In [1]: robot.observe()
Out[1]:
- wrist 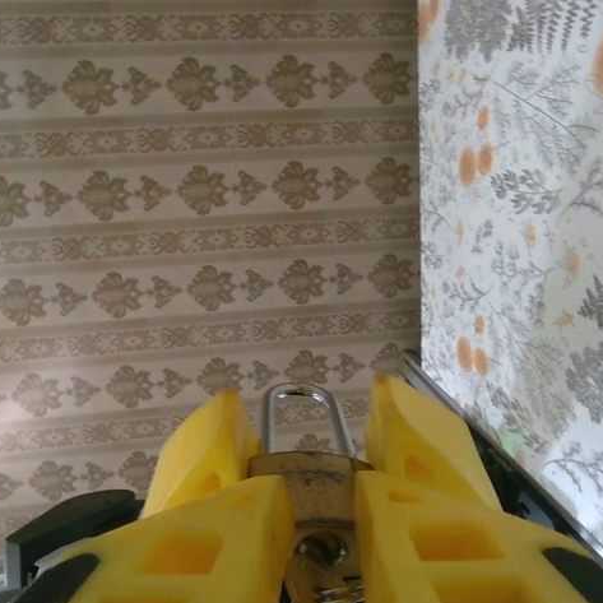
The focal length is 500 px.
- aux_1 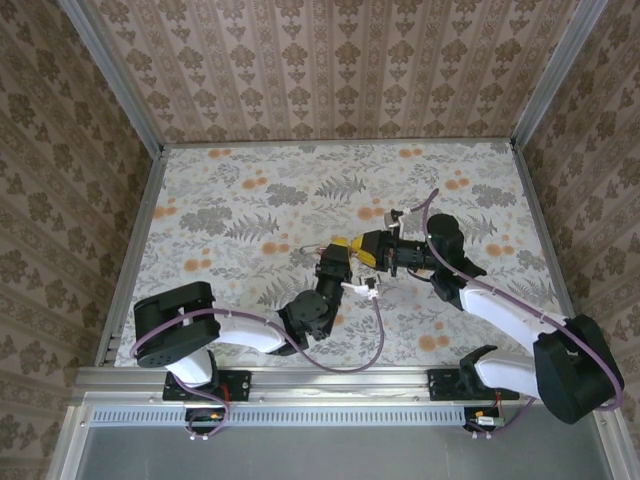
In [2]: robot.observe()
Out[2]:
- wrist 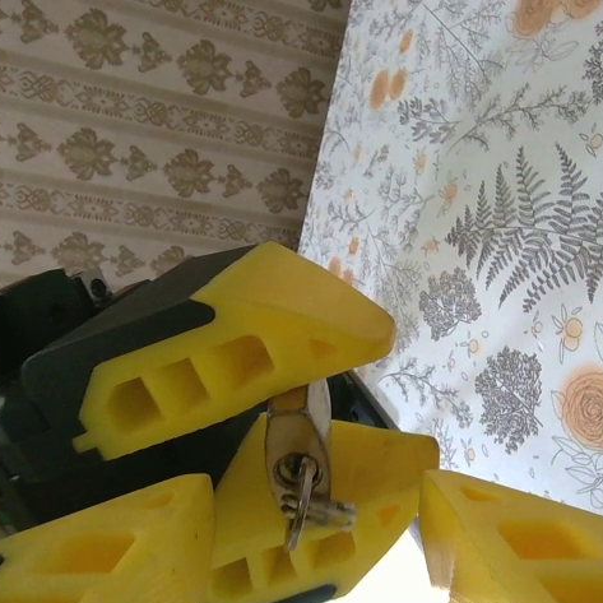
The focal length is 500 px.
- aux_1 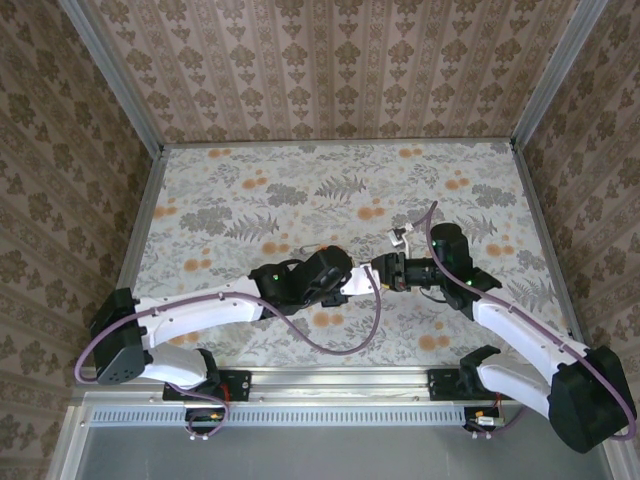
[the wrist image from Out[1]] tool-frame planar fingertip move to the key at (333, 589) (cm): right 0.3; down 1.8
